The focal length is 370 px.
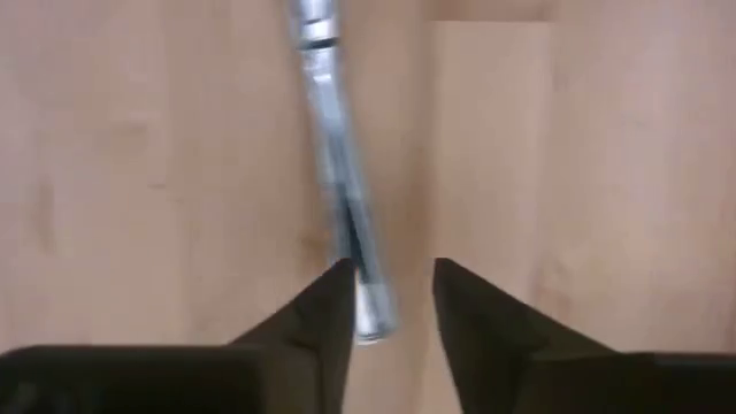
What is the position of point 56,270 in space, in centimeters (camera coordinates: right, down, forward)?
(-11.6, 2.3, 13.9)

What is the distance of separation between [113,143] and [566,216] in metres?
0.173

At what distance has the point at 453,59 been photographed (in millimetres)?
135

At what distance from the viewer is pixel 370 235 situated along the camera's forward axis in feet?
0.468

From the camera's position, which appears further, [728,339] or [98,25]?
[728,339]

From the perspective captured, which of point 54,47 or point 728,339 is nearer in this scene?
point 54,47

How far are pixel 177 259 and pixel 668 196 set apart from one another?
0.634 ft

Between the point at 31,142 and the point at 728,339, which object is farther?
the point at 728,339

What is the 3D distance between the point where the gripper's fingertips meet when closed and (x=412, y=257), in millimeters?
37

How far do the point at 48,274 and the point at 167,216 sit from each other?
0.050 meters

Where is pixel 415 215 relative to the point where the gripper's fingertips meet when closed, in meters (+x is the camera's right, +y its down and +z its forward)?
(0.009, -0.016, 0.034)

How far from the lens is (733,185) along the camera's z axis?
0.483ft

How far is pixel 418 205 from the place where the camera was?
0.467 ft

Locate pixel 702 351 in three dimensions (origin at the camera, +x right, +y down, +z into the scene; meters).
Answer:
(0.143, 0.060, 0.157)

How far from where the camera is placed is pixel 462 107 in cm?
13.8

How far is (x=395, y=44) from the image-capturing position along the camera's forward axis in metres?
0.133

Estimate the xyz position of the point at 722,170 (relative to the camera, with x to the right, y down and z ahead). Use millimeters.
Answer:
(142, -15, 146)

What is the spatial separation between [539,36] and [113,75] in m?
0.154

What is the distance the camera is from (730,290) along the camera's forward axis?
15.4cm

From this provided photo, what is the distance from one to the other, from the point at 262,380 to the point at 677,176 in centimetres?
17.5

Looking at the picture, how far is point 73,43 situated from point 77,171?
0.045 m

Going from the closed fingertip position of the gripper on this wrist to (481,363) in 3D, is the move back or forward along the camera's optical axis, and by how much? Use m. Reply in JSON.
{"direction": "back", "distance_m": 0.035}

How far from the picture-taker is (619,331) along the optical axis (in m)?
0.154

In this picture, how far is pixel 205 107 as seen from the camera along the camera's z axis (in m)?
0.134

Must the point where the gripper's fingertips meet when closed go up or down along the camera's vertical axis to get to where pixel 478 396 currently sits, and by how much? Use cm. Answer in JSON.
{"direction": "down", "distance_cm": 1.9}
